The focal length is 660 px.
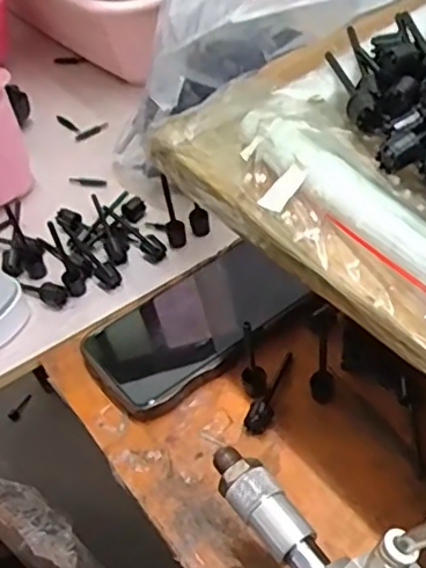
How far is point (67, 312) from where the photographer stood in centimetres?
48.6

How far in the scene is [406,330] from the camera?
0.263 meters

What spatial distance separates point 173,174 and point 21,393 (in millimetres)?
996

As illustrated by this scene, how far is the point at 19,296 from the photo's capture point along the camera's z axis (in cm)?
46.7

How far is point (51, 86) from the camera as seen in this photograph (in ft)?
2.225

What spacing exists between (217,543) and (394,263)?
18.5 centimetres

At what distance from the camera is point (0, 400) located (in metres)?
1.251

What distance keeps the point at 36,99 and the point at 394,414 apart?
44.9cm

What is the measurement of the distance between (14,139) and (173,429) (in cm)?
27.0

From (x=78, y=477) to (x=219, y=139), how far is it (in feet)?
3.674

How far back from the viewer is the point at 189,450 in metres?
0.391

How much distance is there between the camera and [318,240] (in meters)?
0.302

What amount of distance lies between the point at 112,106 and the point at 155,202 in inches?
5.86

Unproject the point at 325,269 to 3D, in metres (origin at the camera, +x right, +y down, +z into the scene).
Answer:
(0.050, -0.005, 0.292)

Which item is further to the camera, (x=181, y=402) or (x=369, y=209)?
(x=181, y=402)

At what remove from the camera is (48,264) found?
0.508m

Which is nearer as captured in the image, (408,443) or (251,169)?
(251,169)

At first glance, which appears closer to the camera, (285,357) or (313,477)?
(313,477)

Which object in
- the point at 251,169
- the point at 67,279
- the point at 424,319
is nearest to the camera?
the point at 424,319

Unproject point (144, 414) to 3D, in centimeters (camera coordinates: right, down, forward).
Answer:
(-4.2, 8.2, 40.8)

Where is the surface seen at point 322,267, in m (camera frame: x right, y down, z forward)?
(0.049, -0.007, 0.295)

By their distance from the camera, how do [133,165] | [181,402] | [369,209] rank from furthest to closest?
1. [133,165]
2. [181,402]
3. [369,209]

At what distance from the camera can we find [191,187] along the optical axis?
359 millimetres
